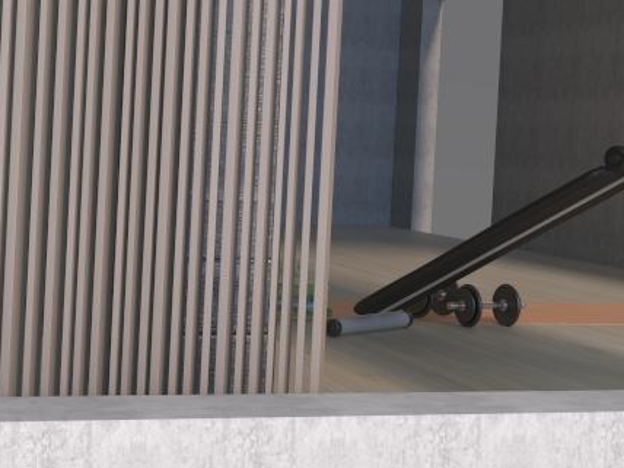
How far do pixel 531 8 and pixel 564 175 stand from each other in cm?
137

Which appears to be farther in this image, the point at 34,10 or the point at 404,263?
the point at 404,263

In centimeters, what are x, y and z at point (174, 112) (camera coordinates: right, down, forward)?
(-24, -21, 221)

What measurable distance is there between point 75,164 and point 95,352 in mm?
322

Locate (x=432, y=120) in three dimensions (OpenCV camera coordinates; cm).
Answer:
(107, -102, 1161)

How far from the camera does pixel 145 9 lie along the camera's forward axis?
2168mm

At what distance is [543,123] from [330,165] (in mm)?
7484

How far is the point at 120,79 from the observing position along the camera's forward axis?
7.24 feet

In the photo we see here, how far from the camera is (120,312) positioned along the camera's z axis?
7.24 ft

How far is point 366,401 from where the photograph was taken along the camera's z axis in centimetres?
227

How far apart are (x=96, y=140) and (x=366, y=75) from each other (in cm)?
977

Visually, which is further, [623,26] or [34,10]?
[623,26]

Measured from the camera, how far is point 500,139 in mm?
10157

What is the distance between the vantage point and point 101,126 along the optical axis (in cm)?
216

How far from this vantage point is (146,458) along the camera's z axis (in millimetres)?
2018

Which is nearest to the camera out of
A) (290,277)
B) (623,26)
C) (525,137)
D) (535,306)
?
(290,277)

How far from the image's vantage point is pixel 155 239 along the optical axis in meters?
2.25

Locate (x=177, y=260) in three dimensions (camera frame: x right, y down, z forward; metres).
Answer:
(-0.23, 0.05, 2.23)

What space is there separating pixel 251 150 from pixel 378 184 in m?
9.74

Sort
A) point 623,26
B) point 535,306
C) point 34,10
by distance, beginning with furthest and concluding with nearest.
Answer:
1. point 623,26
2. point 535,306
3. point 34,10

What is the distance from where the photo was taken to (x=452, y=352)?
182 inches

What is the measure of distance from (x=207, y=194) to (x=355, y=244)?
6759mm
